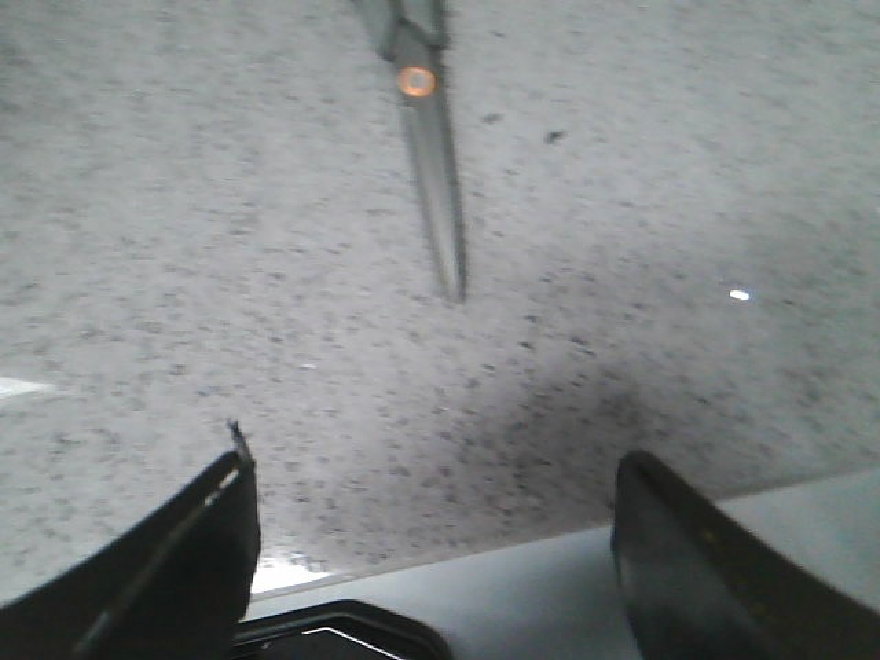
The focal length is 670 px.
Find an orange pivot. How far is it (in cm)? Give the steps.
Position in the image: (417, 81)
Opposite edges: (398, 81), (436, 81)
Span in pixels = 436 − 398 = 38 px
Real span ≈ 1.4 cm
Depth = focal length × real span ÷ span in pixels = 670 × 1.4 ÷ 38 = 24.7 cm
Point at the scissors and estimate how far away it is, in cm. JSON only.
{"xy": [407, 35], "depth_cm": 25.0}
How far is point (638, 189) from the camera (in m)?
0.244
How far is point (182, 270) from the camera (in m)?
0.238
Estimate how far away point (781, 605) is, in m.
0.072
